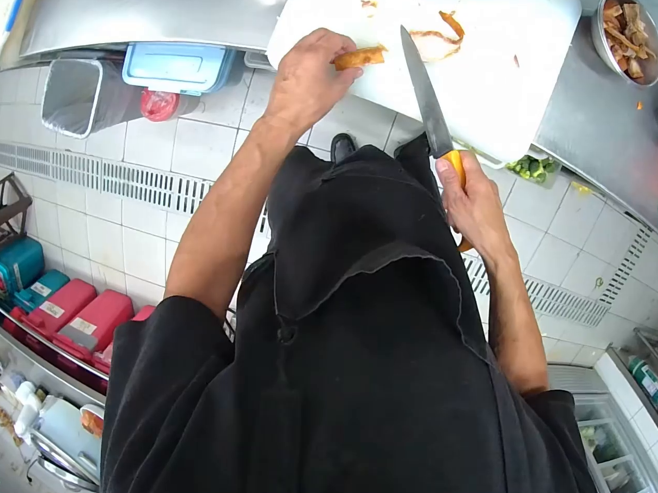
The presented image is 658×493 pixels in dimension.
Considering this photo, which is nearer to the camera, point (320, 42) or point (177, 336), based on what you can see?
point (177, 336)

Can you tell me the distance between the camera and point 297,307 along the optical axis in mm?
264

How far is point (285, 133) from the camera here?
328mm

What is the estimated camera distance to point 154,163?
4.410 ft

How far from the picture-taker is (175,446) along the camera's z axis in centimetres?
15.1

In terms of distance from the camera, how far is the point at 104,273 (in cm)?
164.0

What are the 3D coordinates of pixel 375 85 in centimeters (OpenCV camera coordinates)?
(5.6, -21.4, 38.1)

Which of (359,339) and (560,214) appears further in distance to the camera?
(560,214)

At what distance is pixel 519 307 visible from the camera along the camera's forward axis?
1.084ft

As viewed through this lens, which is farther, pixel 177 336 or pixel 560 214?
pixel 560 214

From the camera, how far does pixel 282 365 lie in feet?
0.68

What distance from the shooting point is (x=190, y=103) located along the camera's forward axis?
3.832 ft

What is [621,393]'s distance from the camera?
1.42m

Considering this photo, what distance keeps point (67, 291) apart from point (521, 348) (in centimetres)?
257.6

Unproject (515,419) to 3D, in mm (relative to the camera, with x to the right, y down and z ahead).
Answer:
(148, 140, 197)

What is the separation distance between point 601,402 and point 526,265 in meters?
1.40

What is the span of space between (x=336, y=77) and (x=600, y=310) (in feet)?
7.51

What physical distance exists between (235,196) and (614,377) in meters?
2.76

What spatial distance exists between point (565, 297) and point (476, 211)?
1740 millimetres

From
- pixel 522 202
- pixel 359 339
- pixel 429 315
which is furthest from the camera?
pixel 522 202

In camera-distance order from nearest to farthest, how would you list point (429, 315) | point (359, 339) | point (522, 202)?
point (359, 339), point (429, 315), point (522, 202)

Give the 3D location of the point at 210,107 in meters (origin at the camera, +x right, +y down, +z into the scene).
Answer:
(-0.517, -0.595, 1.214)

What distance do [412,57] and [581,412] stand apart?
2830 mm
